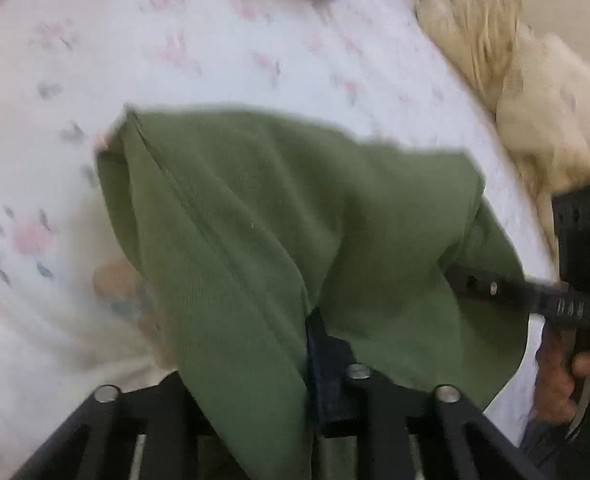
further back: point (209, 68) or point (279, 55) ... point (279, 55)
point (46, 293) camera distance (centimeters) ... 9.6
farther of point (217, 66) and point (240, 304) ... point (217, 66)
line length point (230, 388) to point (46, 293) (centimeters) ... 9.8
